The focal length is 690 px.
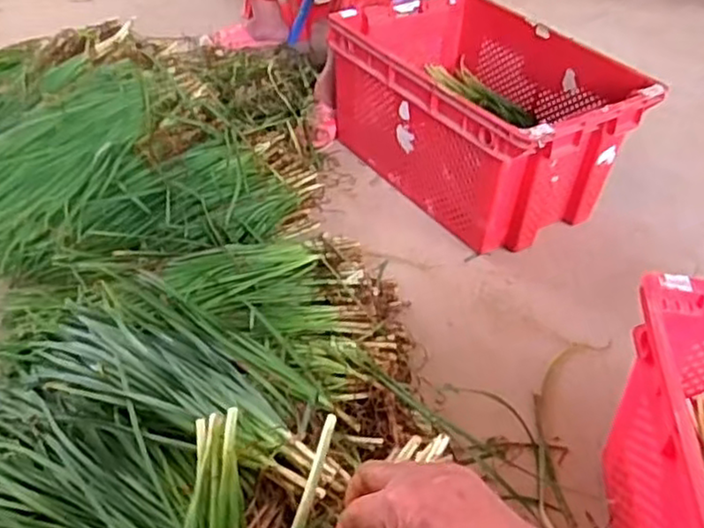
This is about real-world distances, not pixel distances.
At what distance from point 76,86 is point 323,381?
30.47 inches

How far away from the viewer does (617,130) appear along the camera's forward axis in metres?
1.273

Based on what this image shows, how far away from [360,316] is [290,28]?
1.161 m

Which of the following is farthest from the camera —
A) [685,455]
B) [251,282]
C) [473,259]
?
[473,259]

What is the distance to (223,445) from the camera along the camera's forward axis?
1.626ft

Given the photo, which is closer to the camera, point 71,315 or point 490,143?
point 71,315

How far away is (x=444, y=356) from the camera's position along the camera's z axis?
1187 millimetres

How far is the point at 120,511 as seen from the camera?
769mm

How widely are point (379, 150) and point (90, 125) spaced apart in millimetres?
582

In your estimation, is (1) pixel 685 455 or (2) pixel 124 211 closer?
(1) pixel 685 455

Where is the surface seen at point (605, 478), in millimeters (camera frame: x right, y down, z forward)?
(369, 312, 997)

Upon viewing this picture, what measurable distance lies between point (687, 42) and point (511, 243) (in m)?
1.176

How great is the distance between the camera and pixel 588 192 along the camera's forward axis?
1414mm

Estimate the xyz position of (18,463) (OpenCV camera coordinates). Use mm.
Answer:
(-398, 238, 850)

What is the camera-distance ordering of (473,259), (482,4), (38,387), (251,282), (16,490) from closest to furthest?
1. (16,490)
2. (38,387)
3. (251,282)
4. (473,259)
5. (482,4)

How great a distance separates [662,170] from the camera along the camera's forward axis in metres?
1.623

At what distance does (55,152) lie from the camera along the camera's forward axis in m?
1.248

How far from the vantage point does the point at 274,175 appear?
4.541 feet

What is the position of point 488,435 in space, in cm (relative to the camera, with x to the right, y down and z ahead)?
(21.3, 26.8, 107.7)

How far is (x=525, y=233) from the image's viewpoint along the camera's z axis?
1.369 metres

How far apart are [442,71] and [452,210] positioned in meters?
0.403

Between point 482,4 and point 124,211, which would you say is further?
point 482,4

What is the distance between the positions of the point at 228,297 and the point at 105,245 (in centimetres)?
33.7
